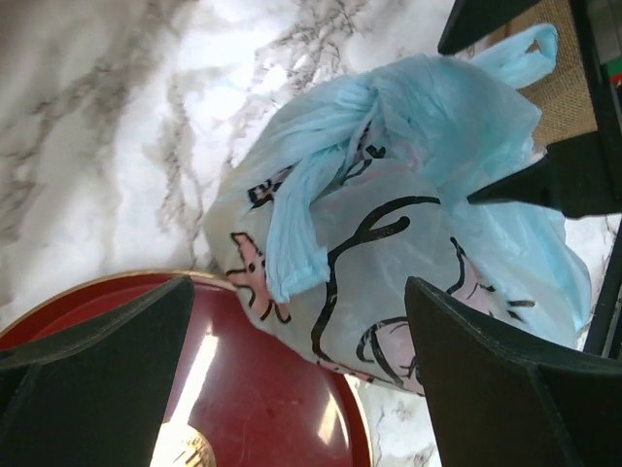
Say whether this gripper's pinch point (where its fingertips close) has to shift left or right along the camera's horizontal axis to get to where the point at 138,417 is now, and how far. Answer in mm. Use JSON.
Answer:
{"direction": "left", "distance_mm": 42}

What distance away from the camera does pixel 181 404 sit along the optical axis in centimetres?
28.6

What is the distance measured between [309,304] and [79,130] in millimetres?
242

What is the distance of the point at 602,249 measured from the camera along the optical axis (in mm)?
354

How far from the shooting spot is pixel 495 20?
0.187m

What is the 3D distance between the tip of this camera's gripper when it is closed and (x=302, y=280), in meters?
0.040

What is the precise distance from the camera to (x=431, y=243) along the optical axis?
7.20 inches

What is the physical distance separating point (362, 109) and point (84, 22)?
0.831 ft

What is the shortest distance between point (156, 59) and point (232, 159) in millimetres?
104

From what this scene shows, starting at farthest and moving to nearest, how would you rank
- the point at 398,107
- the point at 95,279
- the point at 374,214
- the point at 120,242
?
1. the point at 120,242
2. the point at 95,279
3. the point at 398,107
4. the point at 374,214

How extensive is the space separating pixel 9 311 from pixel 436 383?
0.311 metres

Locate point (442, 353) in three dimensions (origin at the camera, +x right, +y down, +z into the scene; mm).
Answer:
(37, 33, 109)

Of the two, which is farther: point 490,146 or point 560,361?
point 490,146

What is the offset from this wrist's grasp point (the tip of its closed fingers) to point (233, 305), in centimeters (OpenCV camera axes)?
(-5.6, 3.3, 14.7)

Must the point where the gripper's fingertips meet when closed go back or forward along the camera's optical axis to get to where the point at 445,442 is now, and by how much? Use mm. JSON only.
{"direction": "back", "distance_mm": 41}

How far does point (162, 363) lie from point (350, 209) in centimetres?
11.3

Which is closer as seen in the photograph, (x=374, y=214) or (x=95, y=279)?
(x=374, y=214)

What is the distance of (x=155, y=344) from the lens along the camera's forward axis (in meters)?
0.116

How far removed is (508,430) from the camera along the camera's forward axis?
72mm

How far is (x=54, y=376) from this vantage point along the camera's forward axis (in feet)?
0.234

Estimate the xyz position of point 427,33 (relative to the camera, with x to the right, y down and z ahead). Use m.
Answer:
(0.105, -0.189, 0.350)

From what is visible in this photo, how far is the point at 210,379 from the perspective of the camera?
11.43 inches

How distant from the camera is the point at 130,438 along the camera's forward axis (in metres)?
0.100

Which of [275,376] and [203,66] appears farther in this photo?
[203,66]

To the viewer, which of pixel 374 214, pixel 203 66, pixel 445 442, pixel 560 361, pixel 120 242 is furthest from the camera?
pixel 203 66

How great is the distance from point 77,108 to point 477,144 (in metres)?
0.299

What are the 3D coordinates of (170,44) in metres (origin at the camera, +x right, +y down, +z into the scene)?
(-0.120, -0.162, 0.315)
